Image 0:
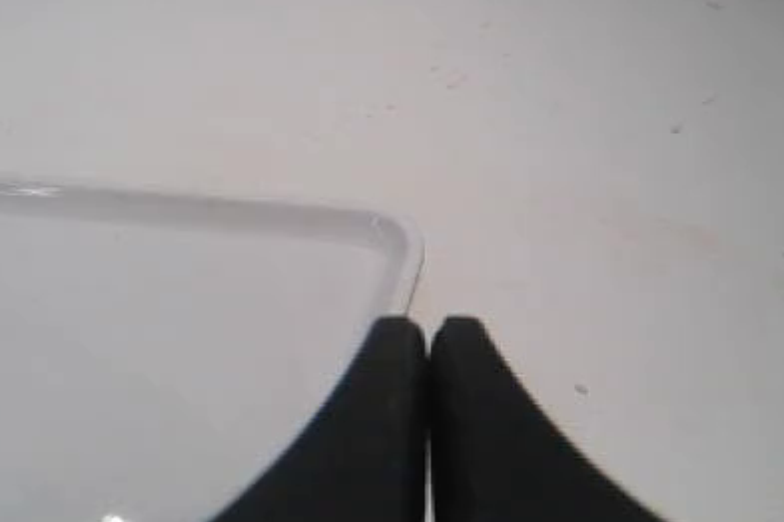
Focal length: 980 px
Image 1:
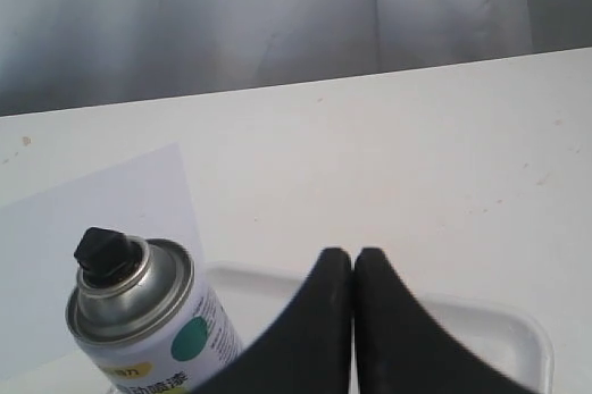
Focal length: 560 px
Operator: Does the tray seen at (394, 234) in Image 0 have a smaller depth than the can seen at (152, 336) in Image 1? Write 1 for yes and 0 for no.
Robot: 0
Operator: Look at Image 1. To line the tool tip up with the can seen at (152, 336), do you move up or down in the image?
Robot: down
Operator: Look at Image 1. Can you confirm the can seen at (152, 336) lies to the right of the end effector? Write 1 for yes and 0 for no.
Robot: 0
